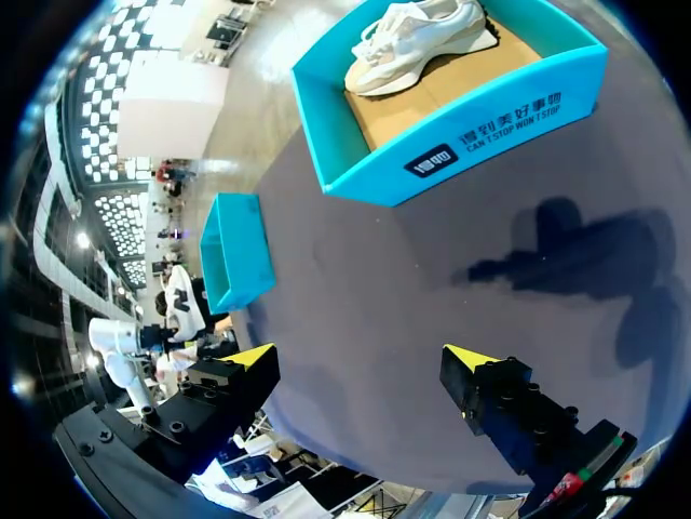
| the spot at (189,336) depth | 534 mm |
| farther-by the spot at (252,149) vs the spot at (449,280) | 2147 mm |
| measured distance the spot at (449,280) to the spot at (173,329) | 752 mm |
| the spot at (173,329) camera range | 504 mm |
